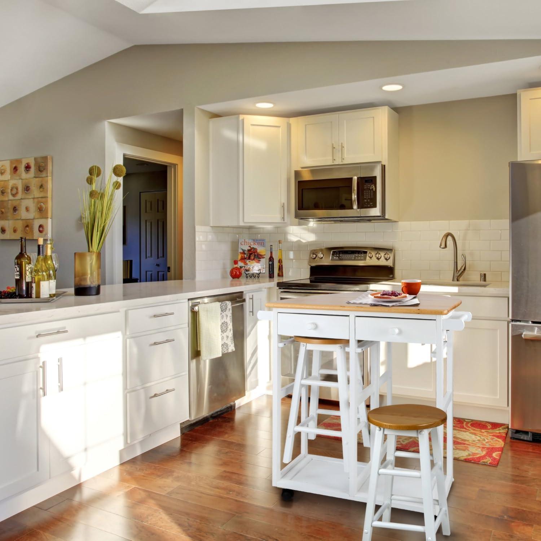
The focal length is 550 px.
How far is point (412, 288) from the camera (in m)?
2.508
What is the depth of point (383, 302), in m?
2.305
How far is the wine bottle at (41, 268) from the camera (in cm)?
265.8
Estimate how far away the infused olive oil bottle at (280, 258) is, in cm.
469.1
